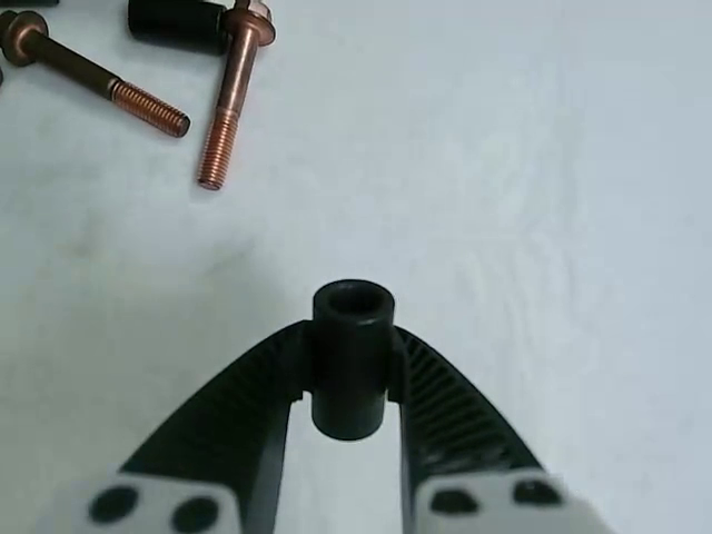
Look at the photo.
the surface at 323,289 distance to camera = 12.7 centimeters
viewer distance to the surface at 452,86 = 20.9 centimeters
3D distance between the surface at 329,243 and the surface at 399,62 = 8.4 centimeters
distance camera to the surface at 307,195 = 19.2 centimeters
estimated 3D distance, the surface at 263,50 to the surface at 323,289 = 12.6 centimeters
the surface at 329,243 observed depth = 18.8 centimeters
